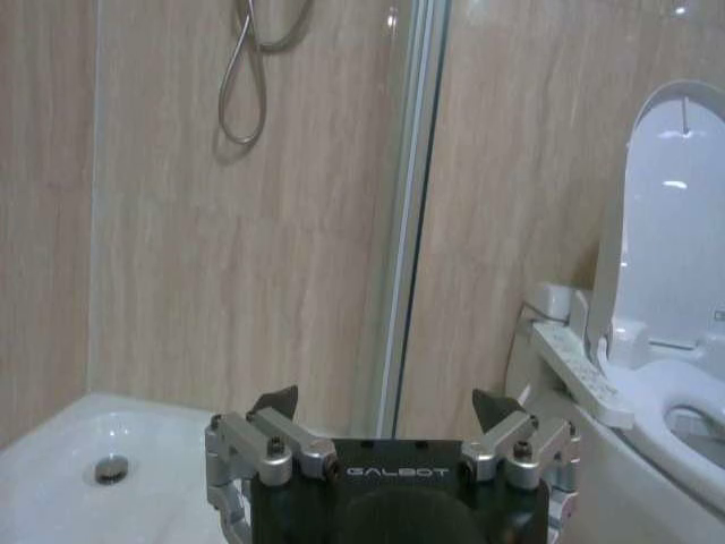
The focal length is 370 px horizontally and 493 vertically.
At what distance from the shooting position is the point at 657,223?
81.6 centimetres

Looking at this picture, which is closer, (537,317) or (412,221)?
(412,221)

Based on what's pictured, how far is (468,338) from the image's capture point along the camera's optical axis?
3.567 ft

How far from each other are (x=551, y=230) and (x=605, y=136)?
25.5 centimetres

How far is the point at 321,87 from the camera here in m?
1.002

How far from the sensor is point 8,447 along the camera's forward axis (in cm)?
80.0

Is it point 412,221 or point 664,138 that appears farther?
point 664,138

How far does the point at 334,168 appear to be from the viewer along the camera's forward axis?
1020 mm

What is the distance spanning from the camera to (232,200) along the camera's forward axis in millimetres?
1008

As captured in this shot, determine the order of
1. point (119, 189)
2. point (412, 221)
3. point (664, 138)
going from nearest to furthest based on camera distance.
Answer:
point (412, 221) → point (664, 138) → point (119, 189)

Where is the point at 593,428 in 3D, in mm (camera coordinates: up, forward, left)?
(-230, 726, -439)

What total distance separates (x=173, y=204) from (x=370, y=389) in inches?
26.79

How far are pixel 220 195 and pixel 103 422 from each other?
52.7 centimetres

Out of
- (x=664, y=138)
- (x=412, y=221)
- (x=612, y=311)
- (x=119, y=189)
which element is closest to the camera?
(x=412, y=221)

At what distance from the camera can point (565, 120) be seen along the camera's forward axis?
105.9cm

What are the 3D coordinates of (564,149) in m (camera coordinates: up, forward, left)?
(0.269, 1.065, -0.560)

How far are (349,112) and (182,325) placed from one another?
0.639 m

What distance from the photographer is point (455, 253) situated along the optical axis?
1.067 meters

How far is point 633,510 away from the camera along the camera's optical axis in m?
0.634

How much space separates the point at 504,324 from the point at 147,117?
3.548ft

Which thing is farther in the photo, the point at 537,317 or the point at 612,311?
the point at 537,317

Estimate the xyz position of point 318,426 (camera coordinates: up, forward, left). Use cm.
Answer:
(-32.5, 104.5, 14.5)

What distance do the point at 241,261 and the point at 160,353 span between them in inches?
11.78
